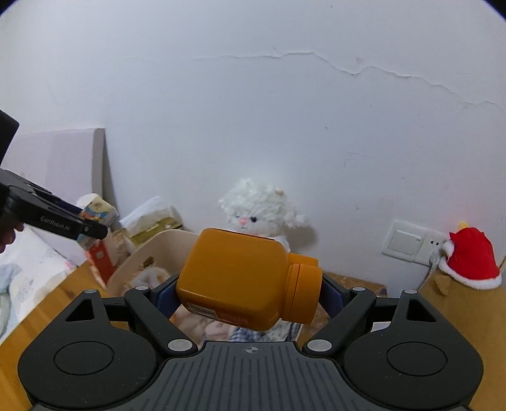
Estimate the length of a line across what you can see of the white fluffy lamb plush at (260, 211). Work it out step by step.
Physical size ≈ 15.4 cm
Opposite edges: (223, 197), (301, 226)
Size in the image = √((301 − 223)² + (226 − 197)²) = 83 px
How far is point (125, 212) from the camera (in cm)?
67.7
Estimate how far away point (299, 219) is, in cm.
42.7
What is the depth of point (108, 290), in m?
0.30
